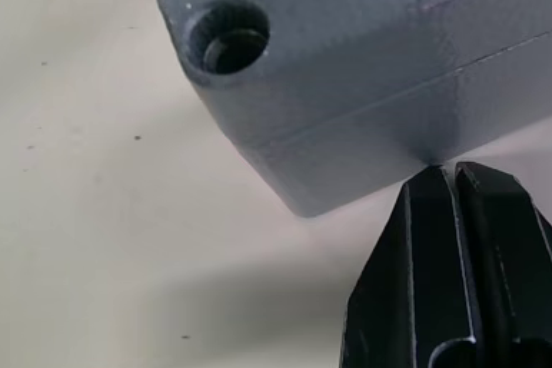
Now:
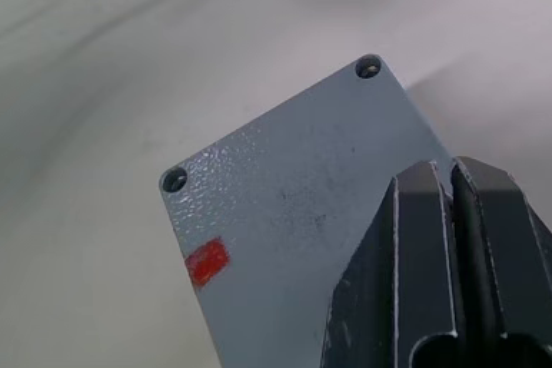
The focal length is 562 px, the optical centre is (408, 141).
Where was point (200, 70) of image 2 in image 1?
out of view
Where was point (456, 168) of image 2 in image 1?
on the gripper
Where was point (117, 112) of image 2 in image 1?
out of view
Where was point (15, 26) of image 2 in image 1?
out of view
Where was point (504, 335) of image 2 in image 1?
on the gripper
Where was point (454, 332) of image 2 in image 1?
on the gripper
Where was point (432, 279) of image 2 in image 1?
on the gripper
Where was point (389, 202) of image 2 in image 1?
on the gripper
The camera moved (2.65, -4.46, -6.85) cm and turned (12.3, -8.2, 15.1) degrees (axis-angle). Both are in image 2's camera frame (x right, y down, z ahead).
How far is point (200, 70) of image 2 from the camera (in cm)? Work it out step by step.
In image 1: out of view, so can't triangulate
Depth ≈ 22.7 cm
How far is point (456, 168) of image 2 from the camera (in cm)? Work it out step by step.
In image 1: it moves with the camera, so can't triangulate
Depth ≈ 10.0 cm
